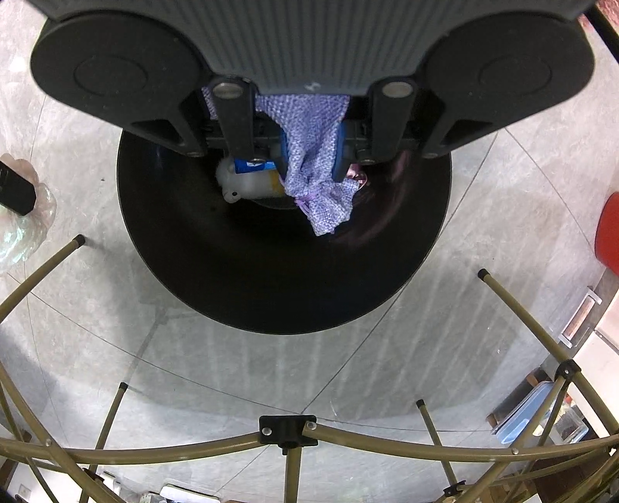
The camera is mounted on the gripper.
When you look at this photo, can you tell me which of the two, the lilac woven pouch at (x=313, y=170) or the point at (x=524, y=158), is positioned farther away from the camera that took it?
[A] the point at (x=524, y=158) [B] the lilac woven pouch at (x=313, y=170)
[A] the point at (x=524, y=158)

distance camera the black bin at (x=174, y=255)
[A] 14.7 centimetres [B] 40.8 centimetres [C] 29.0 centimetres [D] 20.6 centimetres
[D] 20.6 centimetres

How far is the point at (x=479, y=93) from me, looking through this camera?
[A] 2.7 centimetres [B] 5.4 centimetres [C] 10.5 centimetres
[B] 5.4 centimetres

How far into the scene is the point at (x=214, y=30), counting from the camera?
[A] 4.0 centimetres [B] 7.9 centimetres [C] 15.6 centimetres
[A] 4.0 centimetres

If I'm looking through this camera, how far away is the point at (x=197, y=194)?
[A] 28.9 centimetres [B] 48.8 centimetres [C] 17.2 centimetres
[A] 28.9 centimetres

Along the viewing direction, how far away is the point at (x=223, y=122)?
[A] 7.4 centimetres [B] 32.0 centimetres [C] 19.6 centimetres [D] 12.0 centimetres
[A] 7.4 centimetres

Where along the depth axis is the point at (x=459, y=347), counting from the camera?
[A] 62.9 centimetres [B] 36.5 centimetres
[A] 62.9 centimetres

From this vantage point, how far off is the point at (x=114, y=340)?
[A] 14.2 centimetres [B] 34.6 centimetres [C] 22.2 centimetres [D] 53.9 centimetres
[D] 53.9 centimetres

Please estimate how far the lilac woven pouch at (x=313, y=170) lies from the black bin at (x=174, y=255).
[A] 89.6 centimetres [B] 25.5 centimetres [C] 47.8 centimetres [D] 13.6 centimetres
[D] 13.6 centimetres

